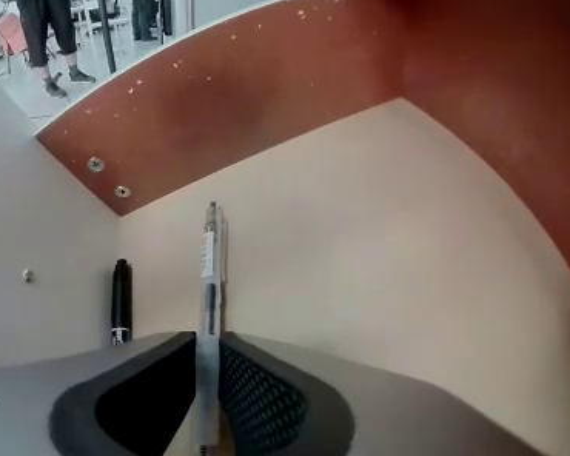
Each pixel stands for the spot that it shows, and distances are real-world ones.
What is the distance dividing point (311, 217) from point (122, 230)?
151mm

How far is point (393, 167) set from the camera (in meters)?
0.155

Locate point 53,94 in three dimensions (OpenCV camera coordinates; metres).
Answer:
(-1.943, -1.225, 1.192)

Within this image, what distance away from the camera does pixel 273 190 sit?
0.522 feet

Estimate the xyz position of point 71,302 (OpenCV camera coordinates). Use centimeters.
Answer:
(-11.3, 4.4, 8.9)

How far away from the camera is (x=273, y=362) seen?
0.081 m

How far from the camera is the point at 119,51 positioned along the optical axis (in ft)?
5.928

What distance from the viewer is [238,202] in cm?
15.8

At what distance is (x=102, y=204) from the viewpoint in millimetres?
148

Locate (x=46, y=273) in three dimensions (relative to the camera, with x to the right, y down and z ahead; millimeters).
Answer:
(-118, 26, 77)

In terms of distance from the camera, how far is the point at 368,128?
17.3 centimetres

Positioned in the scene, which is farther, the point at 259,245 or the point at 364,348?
the point at 259,245

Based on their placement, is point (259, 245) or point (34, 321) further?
point (259, 245)

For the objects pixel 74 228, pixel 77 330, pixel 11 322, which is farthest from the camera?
pixel 74 228

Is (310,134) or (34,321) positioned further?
(310,134)

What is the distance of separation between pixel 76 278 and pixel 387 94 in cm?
26.0

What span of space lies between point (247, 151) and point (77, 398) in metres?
0.172

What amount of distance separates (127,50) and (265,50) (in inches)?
125.32

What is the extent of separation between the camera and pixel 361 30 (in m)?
0.127

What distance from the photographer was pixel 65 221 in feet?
0.333

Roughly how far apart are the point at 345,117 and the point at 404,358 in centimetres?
16.4

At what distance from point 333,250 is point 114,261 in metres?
0.154

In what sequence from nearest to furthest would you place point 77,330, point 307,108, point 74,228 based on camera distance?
point 77,330, point 74,228, point 307,108
